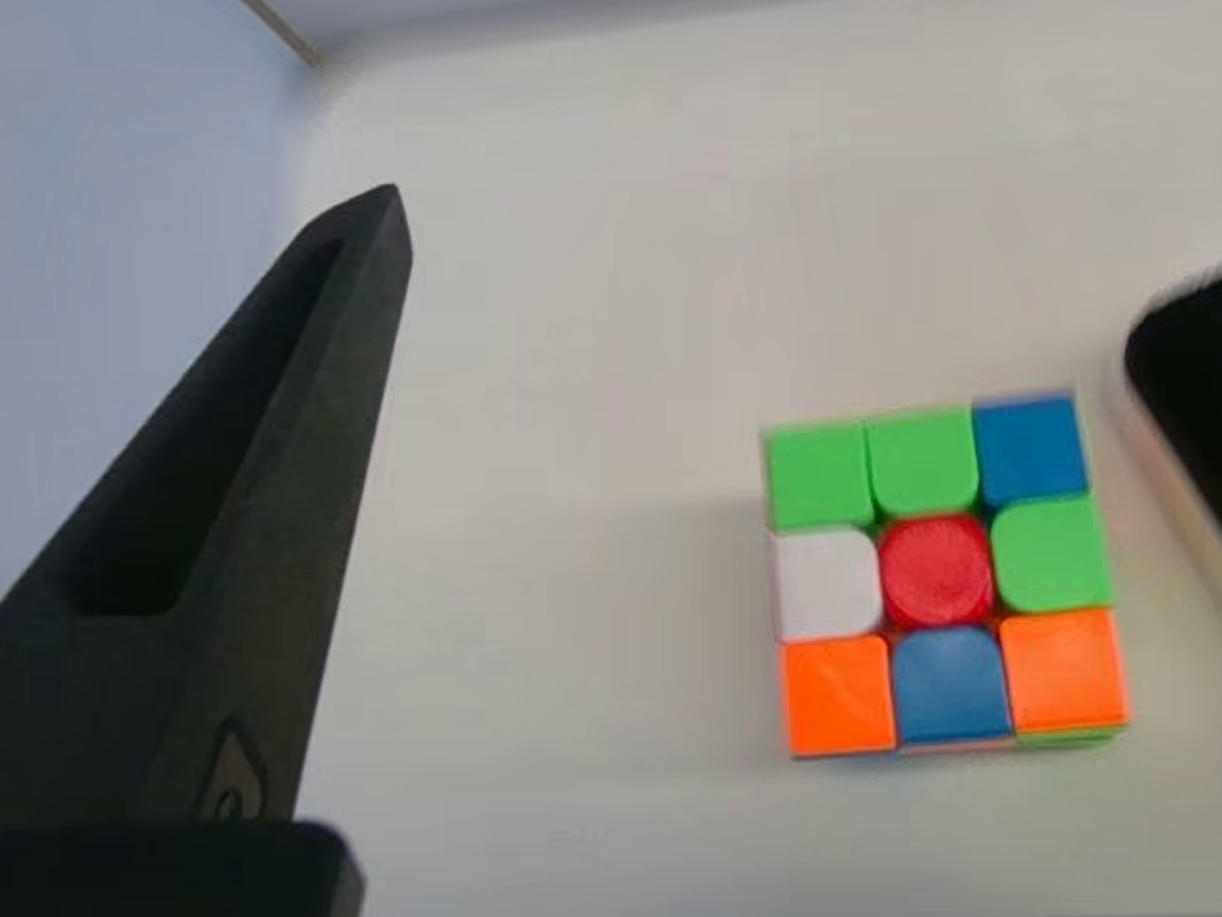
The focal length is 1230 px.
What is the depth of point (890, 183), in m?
0.305
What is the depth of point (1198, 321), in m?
0.243
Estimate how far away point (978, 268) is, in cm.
29.2
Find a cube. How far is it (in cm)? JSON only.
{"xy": [944, 574], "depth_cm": 21.1}
